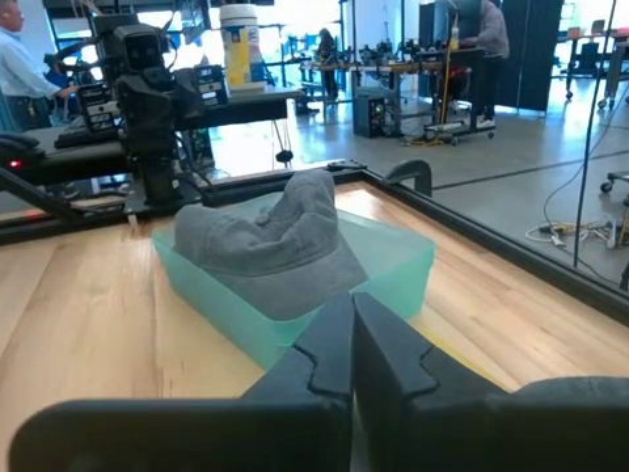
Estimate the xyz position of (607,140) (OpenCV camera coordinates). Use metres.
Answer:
(2.714, -0.881, 3.908)

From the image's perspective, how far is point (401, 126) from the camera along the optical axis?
5.001m

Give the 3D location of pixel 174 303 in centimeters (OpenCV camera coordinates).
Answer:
(-15.0, 7.2, 45.6)

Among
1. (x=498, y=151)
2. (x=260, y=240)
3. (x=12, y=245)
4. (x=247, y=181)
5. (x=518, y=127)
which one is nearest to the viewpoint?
(x=260, y=240)

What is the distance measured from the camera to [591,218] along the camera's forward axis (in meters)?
2.545

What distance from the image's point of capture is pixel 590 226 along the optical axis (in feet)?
7.941

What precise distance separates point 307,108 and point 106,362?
17.798ft

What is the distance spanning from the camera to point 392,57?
4.702 meters

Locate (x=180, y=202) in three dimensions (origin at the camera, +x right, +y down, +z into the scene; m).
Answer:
(-0.222, -0.055, 0.701)

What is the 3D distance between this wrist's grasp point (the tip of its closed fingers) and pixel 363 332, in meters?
0.025

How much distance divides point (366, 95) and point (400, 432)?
4.920 metres

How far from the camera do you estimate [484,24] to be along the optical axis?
4.324m

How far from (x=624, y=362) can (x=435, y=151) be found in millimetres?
4130

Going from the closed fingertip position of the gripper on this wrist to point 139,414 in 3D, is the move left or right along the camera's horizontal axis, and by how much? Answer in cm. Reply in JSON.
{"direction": "left", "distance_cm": 2.4}

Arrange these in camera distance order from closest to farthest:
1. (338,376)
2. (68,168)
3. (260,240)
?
(338,376) → (260,240) → (68,168)

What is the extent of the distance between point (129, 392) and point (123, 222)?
1.383 ft

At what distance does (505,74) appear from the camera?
472.8cm

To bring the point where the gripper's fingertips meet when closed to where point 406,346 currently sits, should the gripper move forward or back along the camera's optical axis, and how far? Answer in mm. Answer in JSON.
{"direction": "back", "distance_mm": 34}

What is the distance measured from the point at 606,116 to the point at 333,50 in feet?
9.922

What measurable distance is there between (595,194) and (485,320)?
9.953 ft

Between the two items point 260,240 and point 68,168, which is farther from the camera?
point 68,168

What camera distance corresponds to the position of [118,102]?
20.62 inches

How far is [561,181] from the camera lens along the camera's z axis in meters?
3.153

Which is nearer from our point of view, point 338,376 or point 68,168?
point 338,376

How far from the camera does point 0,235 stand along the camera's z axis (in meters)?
0.638

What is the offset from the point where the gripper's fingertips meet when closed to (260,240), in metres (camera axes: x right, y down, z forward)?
(-0.059, -0.015, 0.276)

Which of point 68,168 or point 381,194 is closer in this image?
point 381,194
